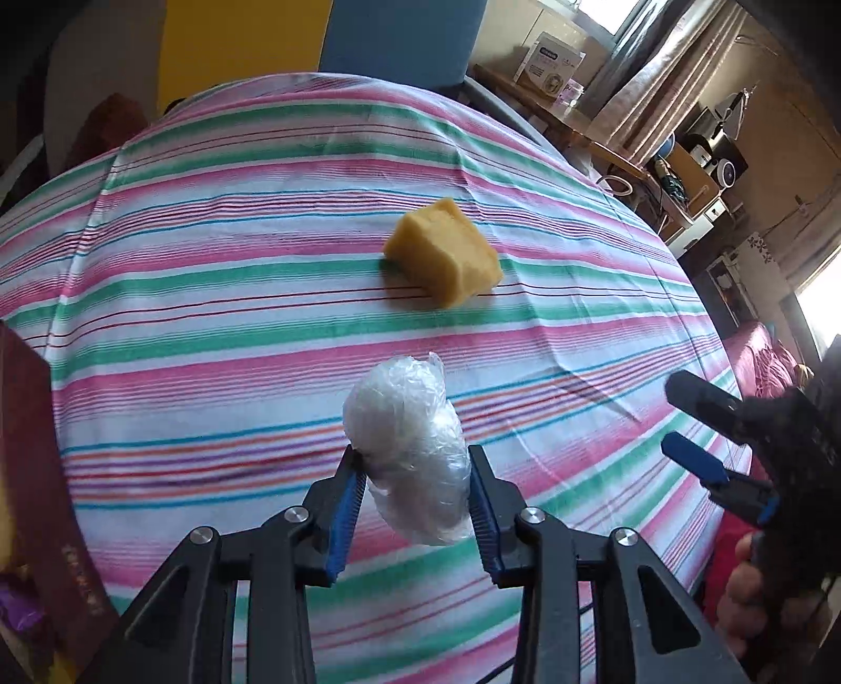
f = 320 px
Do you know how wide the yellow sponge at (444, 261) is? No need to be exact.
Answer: ~7cm.
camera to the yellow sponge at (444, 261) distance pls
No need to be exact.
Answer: ~19cm.
